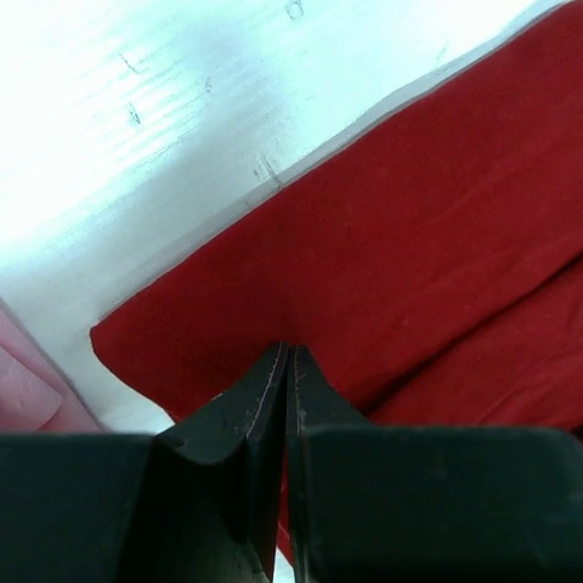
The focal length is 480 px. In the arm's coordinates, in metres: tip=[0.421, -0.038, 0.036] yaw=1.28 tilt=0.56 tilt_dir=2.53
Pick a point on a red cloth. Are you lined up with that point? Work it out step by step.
Red cloth: pixel (488, 264)
Where the gripper would land: (286, 342)
Error right in the image ≈ 0.068 m
Error up in the image ≈ 0.024 m
Image right, in the arm's axes = (cos(yaw), sin(yaw)) = (cos(1.28), sin(1.28)) = (0.287, 0.958)
Image up, in the arm's axes = (-sin(yaw), cos(yaw)) = (-0.958, 0.287)
Move = error right · image right + error up · image up = 0.068 · (0.287, 0.958) + 0.024 · (-0.958, 0.287) = (-0.003, 0.072) m
Target = tip + move = (0.421, -0.038) + (-0.003, 0.072) = (0.418, 0.034) m
Length of the move = √((-0.003)² + 0.072²) = 0.072 m
Lined up (within 0.02 m)? 0.072 ≥ 0.02, so no
